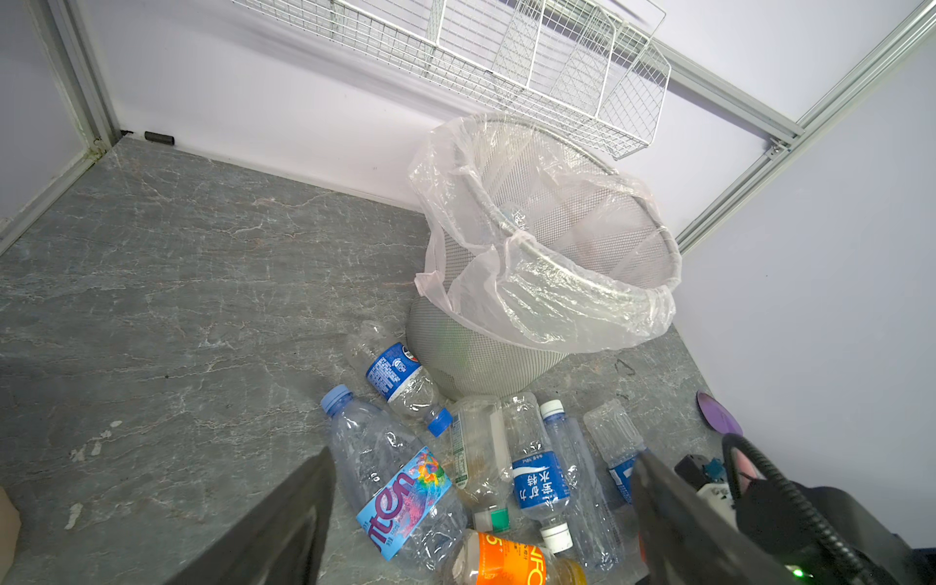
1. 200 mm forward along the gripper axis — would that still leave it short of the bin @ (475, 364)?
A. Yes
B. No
A
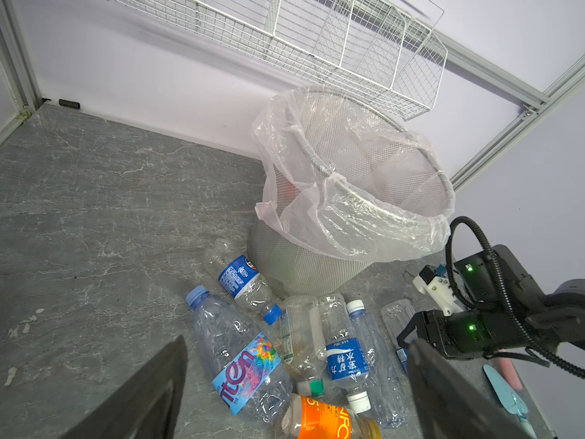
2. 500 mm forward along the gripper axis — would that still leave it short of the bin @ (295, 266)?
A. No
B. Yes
A
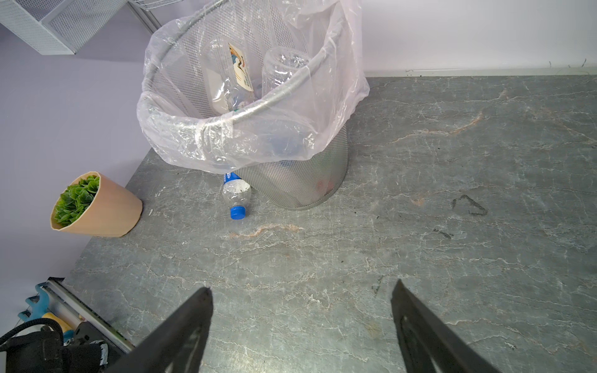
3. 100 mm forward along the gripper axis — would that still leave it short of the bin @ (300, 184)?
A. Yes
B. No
A
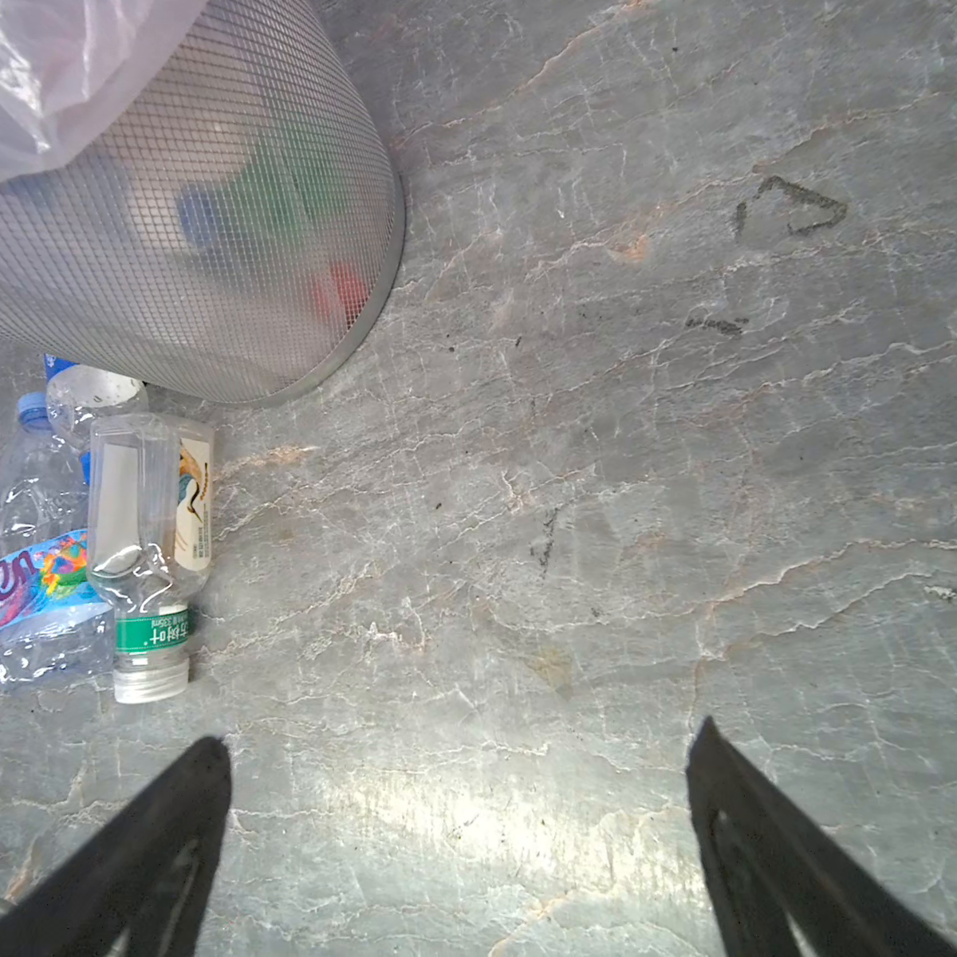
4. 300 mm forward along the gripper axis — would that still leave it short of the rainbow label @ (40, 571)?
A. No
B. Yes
A
